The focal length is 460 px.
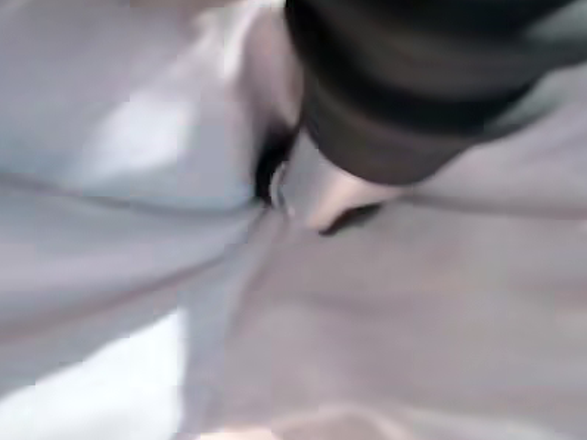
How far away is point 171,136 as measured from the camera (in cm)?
8.5

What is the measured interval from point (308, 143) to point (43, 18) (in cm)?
5.2

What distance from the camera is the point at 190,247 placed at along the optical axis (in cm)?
9.7

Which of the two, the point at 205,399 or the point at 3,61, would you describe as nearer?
the point at 3,61

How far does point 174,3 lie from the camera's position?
0.08m

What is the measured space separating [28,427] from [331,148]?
0.09 m

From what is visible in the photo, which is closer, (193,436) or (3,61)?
(3,61)

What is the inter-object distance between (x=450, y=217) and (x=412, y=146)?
3.3 centimetres

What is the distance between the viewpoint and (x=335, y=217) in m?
0.10

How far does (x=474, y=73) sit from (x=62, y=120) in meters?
0.07

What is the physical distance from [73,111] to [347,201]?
0.181 feet

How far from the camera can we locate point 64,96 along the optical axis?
0.254 ft

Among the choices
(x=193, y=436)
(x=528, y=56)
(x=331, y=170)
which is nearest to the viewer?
(x=528, y=56)

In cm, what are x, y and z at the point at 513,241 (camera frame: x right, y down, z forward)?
(4.5, 0.4, 10.3)

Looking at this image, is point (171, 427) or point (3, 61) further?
point (171, 427)

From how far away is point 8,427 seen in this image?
0.325 feet

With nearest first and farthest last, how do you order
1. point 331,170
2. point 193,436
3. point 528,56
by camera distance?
point 528,56, point 331,170, point 193,436

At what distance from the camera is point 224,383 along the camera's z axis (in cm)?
11.6

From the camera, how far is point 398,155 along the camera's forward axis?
7.9 centimetres

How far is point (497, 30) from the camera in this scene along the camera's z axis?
2.29 inches

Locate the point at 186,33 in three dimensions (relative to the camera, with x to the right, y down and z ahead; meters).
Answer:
(-0.019, -0.034, 0.080)

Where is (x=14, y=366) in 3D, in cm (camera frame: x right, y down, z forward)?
(-6.2, 3.3, 9.7)
